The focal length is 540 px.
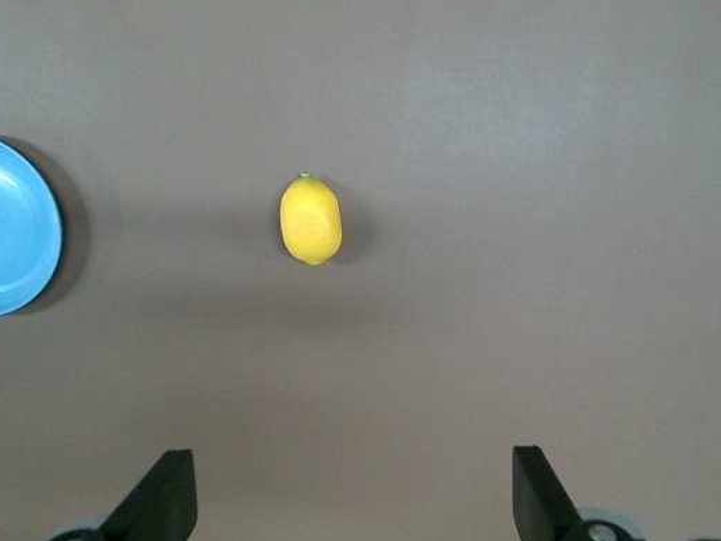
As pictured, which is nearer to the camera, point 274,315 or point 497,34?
point 497,34

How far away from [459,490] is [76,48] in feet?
2.10

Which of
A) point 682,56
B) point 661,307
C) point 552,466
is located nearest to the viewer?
point 682,56

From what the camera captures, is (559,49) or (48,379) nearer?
(559,49)

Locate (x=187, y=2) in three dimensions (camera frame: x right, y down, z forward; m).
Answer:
(-0.174, -0.272, 0.546)

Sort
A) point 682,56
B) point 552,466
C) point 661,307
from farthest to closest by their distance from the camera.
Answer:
1. point 552,466
2. point 661,307
3. point 682,56

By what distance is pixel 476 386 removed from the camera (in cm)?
60.1

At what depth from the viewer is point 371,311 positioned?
1.952ft

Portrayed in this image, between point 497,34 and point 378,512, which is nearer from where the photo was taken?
point 497,34

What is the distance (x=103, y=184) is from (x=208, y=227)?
0.12 metres

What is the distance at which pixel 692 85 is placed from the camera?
0.52m

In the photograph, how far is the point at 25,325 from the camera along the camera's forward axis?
0.63 metres

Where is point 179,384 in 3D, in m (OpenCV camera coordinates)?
(-0.207, 0.130, 0.631)

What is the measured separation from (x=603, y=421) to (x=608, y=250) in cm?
19.7

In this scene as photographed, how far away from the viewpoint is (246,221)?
0.59m

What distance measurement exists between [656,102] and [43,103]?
0.64 metres

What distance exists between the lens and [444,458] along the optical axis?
24.46 inches

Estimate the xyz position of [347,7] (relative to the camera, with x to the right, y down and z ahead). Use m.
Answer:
(-0.012, -0.263, 0.534)

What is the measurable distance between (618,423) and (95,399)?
60.1 centimetres

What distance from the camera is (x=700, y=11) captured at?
0.50m

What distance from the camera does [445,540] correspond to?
2.107 ft

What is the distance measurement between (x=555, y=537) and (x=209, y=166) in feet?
1.75

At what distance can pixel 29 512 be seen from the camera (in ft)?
2.24
